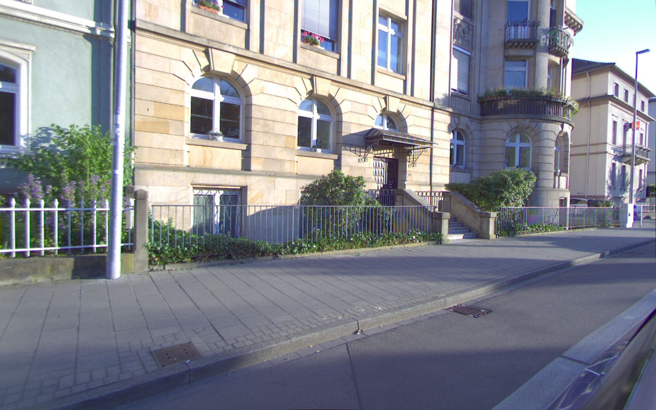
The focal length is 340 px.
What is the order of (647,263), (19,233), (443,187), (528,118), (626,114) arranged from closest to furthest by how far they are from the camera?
1. (19,233)
2. (647,263)
3. (443,187)
4. (528,118)
5. (626,114)

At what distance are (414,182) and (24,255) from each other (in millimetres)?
12981

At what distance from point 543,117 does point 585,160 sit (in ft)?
58.5

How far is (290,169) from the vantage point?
11.4 m

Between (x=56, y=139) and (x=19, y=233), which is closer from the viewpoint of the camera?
(x=19, y=233)

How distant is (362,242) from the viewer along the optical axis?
840cm

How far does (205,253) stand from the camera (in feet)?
20.4

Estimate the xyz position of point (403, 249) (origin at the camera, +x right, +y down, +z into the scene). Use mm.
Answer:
(2026, 1189, 8618)

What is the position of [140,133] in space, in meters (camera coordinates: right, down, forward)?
(-4.76, -1.71, 8.84)

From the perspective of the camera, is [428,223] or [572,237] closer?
[428,223]

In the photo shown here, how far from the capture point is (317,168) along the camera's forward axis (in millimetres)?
12122

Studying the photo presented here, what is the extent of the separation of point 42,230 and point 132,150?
13.6 feet

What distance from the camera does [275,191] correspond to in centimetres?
1099

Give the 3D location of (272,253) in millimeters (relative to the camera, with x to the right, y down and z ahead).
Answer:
(-1057, 1042, 7012)

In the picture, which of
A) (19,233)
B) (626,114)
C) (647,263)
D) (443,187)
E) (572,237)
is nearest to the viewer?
(19,233)

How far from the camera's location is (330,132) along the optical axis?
42.2 feet

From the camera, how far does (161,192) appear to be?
9.09 m

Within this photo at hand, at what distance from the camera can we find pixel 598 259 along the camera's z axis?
358 inches

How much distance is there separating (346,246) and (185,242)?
11.8 feet

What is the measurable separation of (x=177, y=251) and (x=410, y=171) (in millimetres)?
11019

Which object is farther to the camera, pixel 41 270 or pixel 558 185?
pixel 558 185

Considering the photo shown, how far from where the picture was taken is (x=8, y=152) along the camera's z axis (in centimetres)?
738

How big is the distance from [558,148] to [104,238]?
21.5 m
